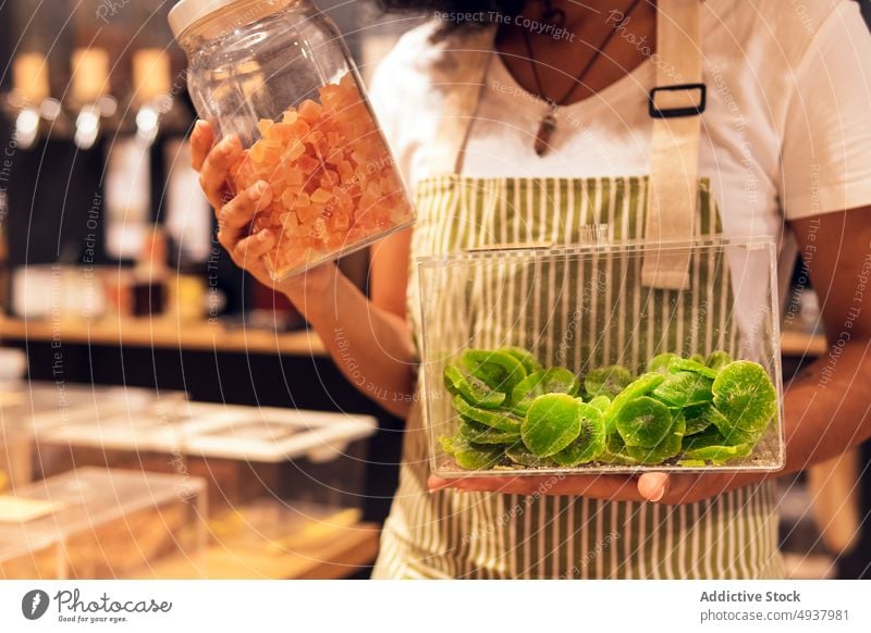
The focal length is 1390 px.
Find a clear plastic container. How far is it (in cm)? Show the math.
Pixel: (601, 361)
Endpoints: (421, 364), (777, 358)
Size in the image = √((777 - 421)² + (364 - 358)²) = 356 px
True size ≈ 29.6 cm
Distance = focal length × true size / size in the image = 1390 × 29.6 / 356 = 115.6 cm
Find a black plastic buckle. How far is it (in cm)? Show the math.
Pixel: (678, 110)
Endpoints: (648, 108), (707, 96)
Size in the image = √((707 - 648)² + (108 - 96)²) = 60 px
True size ≈ 5.3 cm
Distance = focal length × true size / size in the image = 1390 × 5.3 / 60 = 122.8 cm
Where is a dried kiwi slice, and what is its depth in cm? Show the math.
Pixel: (745, 398)
Endpoints: (740, 360), (748, 435)
Size in the image = √((748 - 740)² + (435 - 360)²) = 75 px
True size ≈ 5.8 cm
Distance = focal length × true size / size in the image = 1390 × 5.8 / 75 = 107.5 cm
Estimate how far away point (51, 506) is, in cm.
133.7
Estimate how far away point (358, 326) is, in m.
1.33
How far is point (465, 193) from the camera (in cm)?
128.4
